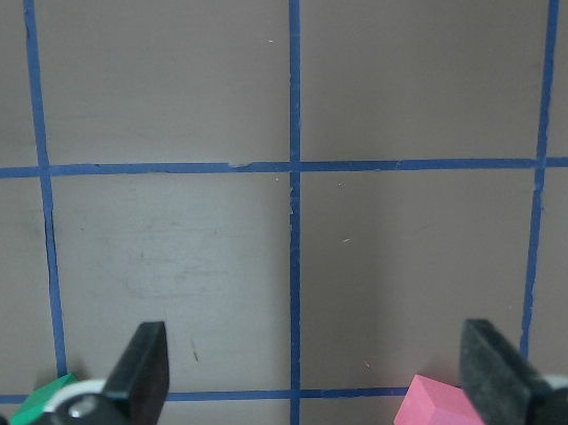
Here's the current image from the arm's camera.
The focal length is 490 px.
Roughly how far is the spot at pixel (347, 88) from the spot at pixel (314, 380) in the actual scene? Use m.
Best guess: 0.298 metres.

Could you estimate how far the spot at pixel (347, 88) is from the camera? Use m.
About 0.460 metres from the camera.

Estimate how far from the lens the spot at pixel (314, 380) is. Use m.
0.510 metres from the camera.

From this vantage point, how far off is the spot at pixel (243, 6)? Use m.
The spot at pixel (243, 6) sits about 0.445 metres away.

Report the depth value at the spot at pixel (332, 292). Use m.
0.494 metres, roughly.

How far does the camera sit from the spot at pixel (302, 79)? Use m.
Roughly 0.458 metres.

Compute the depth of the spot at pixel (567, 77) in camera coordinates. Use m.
Approximately 0.465 metres.

